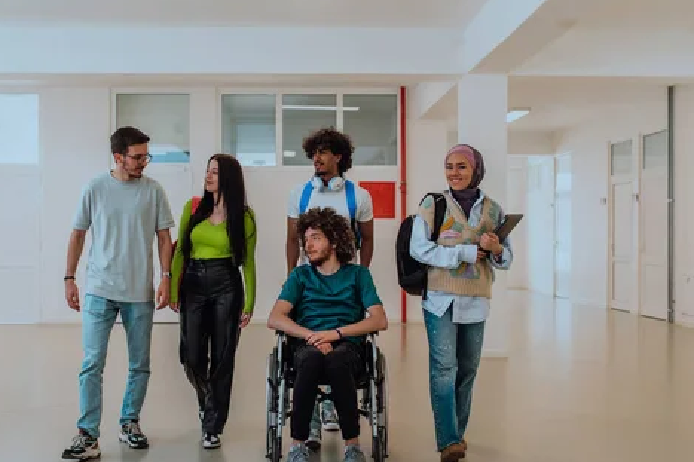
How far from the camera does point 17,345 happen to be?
6420 millimetres

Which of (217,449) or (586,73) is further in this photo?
(586,73)

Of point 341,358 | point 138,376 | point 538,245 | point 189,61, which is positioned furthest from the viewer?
point 538,245

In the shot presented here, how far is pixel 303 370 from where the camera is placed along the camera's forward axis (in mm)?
2671

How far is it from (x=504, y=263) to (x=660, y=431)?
1485 millimetres

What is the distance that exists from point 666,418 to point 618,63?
10.2ft

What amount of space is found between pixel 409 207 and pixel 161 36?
12.9 ft

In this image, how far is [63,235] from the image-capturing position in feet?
26.3

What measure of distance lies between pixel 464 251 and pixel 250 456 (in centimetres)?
138

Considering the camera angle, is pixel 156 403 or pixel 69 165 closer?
pixel 156 403

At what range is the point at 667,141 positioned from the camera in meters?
8.55

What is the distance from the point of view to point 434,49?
563 centimetres

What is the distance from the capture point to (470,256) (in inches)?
116

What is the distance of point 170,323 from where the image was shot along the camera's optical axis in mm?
8196

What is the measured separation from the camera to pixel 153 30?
17.6 ft

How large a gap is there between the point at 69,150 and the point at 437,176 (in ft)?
14.7

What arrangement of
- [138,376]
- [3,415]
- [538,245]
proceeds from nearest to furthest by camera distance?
[138,376] < [3,415] < [538,245]

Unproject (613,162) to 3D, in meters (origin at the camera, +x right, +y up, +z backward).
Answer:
(3.90, 1.00, -10.19)

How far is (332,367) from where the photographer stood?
268cm

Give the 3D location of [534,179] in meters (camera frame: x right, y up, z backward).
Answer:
(3.76, 1.05, -13.87)

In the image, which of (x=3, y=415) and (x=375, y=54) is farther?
(x=375, y=54)

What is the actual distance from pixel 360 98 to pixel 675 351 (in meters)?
4.43

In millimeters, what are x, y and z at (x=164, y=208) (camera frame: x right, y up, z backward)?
(-901, 110, -3280)
